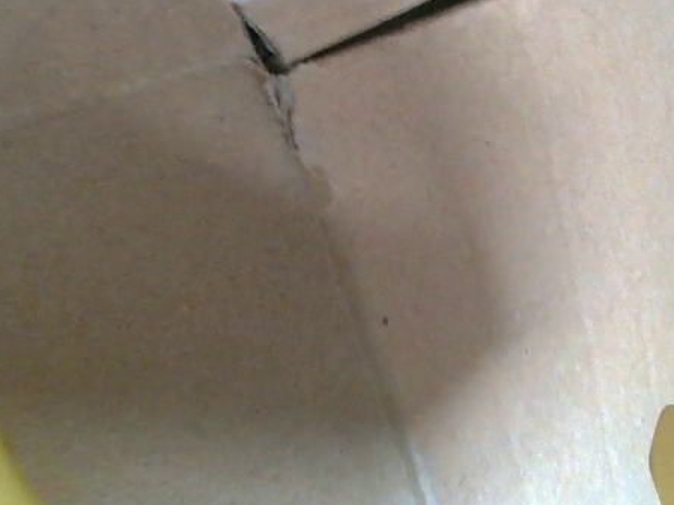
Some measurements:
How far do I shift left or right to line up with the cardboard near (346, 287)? Left: 0.2 cm
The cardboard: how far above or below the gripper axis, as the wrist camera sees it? Up: 2.5 cm
